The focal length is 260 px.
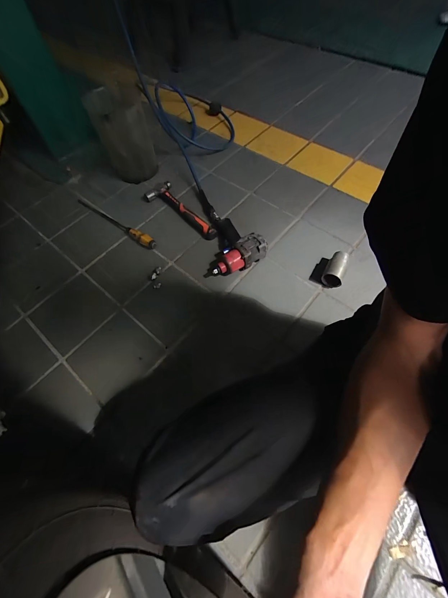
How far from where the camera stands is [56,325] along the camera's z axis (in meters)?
0.751

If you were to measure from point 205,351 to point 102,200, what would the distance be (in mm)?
742

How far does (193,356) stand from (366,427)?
0.482m

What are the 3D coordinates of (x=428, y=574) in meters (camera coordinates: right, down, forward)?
(0.378, 0.509, 0.485)

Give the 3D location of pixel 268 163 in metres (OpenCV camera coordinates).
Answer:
(0.182, -0.552, 1.073)

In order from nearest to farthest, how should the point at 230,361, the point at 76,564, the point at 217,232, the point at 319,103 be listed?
1. the point at 76,564
2. the point at 230,361
3. the point at 217,232
4. the point at 319,103

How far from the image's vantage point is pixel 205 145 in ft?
3.564

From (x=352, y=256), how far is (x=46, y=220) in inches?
42.49

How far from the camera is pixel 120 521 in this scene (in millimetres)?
306

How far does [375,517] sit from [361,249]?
2.409 feet

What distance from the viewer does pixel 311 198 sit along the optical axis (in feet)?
3.151

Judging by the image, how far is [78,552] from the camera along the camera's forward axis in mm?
230

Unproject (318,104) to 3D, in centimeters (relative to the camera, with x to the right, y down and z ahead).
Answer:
(44.5, -92.1, 124.1)

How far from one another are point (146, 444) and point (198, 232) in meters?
0.636

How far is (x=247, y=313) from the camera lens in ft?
2.463

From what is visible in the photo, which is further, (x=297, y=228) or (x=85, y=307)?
(x=297, y=228)

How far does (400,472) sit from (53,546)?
0.307 m

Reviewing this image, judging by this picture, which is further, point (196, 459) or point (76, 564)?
point (196, 459)

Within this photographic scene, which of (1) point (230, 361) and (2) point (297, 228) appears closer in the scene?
(1) point (230, 361)

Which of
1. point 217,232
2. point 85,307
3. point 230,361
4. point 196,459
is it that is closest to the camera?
point 196,459

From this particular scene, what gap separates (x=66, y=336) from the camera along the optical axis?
2.474 feet

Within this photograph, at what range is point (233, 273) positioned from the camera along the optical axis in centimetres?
80.3

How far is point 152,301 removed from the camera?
779 millimetres
